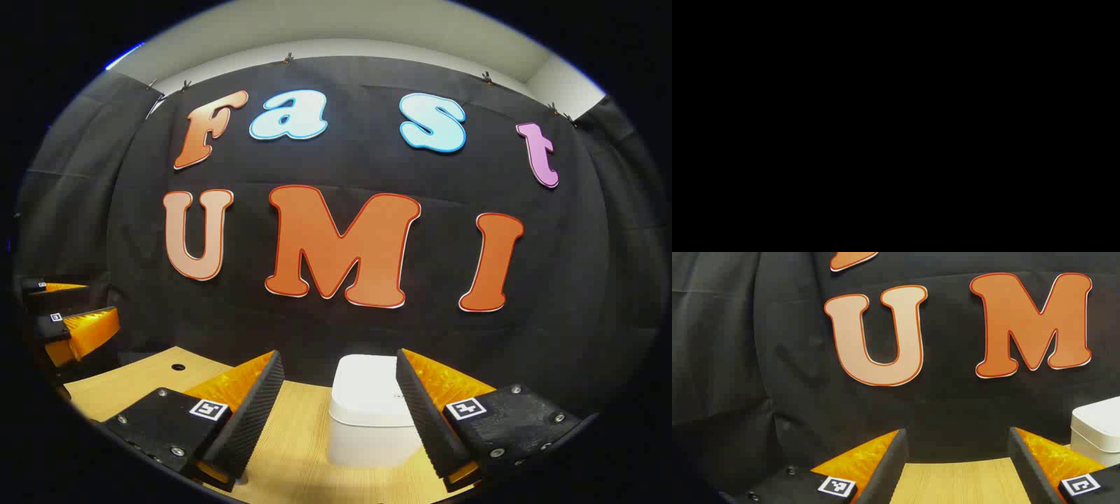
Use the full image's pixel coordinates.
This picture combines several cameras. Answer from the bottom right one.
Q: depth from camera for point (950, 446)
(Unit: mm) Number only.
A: 573
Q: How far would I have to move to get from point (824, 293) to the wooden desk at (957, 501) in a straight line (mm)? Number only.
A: 709
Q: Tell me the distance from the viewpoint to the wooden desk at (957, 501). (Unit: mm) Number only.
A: 419
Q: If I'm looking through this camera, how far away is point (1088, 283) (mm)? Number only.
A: 319
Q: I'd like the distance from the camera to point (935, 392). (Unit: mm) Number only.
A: 528
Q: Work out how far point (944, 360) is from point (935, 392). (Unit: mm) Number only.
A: 98
